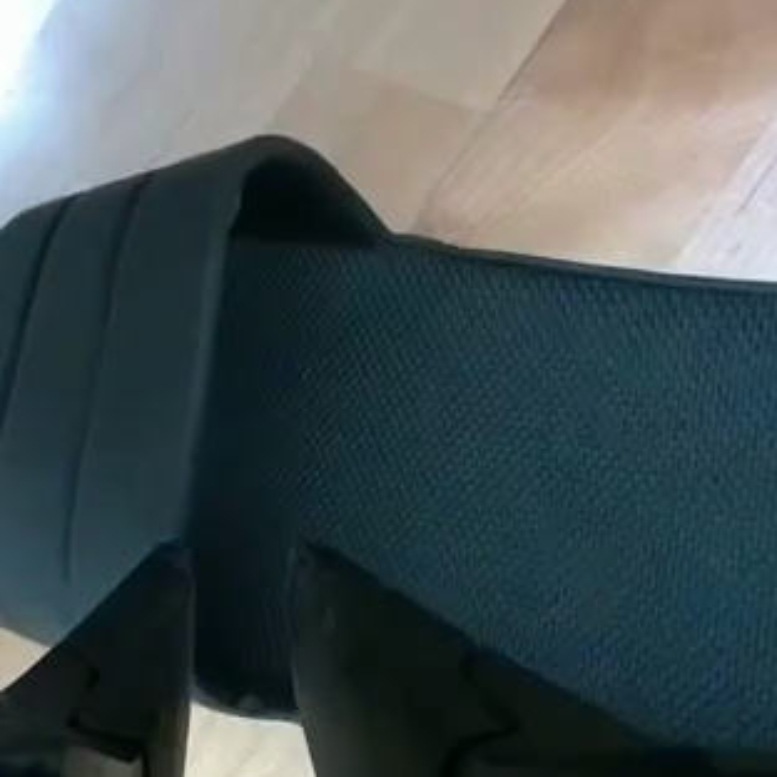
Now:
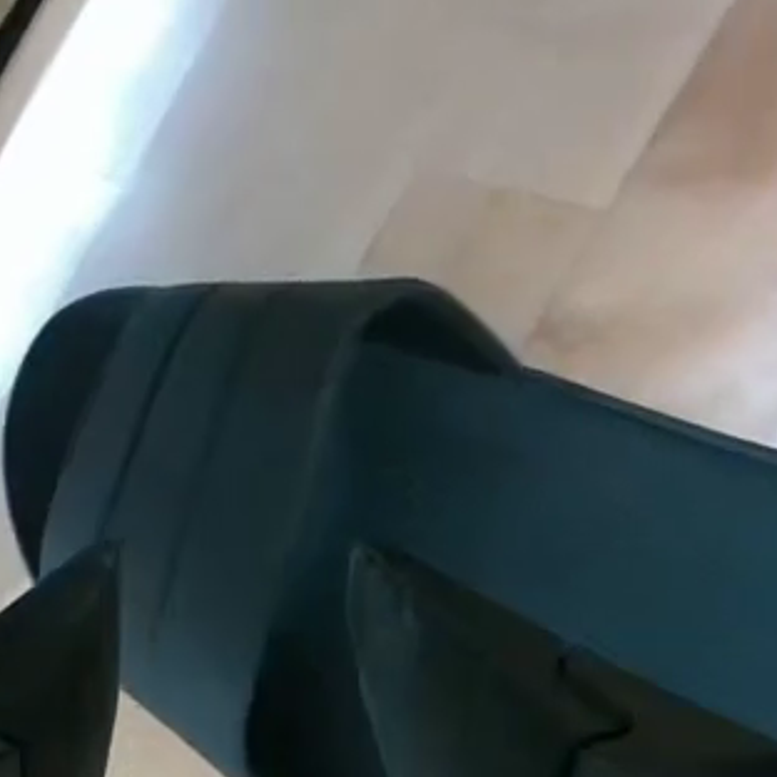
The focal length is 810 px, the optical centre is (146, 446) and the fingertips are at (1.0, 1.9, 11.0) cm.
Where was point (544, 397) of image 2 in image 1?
[420, 261]
